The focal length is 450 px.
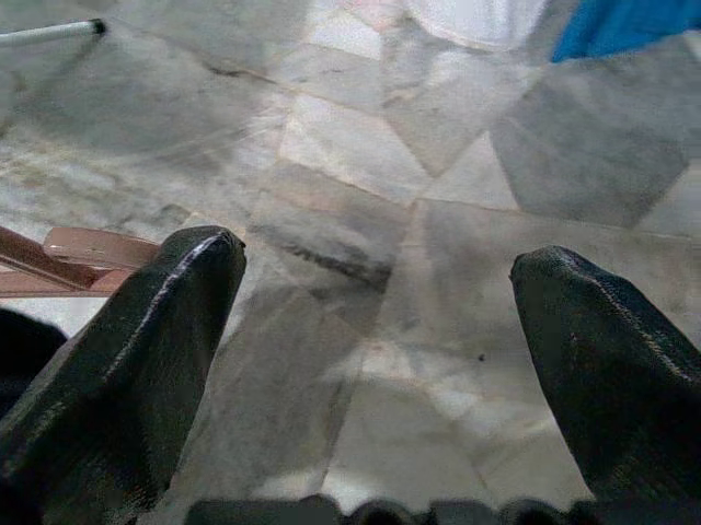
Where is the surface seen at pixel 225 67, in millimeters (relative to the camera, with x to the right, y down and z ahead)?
(-262, -396, 905)

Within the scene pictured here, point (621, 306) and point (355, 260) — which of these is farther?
point (355, 260)

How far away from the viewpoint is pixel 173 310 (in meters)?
0.066

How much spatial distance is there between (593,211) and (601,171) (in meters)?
0.085

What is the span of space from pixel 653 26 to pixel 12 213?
126.9 cm

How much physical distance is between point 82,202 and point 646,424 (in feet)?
3.098

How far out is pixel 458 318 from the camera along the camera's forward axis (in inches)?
28.62

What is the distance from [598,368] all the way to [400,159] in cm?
78.4

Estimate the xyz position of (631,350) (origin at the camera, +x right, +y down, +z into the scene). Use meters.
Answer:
(0.041, 0.014, 0.064)

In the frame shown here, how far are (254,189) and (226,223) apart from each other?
0.083m

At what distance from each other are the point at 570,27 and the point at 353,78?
433mm

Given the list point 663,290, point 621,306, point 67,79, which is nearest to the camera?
point 621,306

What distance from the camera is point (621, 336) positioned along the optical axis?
0.067m

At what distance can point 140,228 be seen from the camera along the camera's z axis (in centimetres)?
79.8

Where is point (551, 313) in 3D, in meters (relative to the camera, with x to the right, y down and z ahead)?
(0.039, 0.011, 0.086)

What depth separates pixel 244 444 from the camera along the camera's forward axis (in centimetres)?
67.1

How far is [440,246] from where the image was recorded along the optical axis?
0.770 m

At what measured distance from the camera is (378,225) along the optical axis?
0.783 metres

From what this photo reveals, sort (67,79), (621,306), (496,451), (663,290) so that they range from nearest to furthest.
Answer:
1. (621,306)
2. (496,451)
3. (663,290)
4. (67,79)

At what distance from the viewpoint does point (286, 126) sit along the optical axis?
85.6cm

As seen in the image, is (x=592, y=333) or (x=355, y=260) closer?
(x=592, y=333)

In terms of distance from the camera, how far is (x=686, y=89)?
0.865 meters

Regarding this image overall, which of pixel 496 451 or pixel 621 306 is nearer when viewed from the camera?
pixel 621 306
